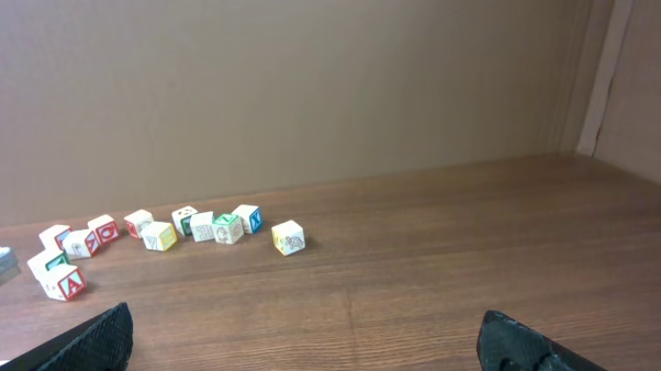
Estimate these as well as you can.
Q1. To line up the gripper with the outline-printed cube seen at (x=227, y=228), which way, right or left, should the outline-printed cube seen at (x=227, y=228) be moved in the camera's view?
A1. right

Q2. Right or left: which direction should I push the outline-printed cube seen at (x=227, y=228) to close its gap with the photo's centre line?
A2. right

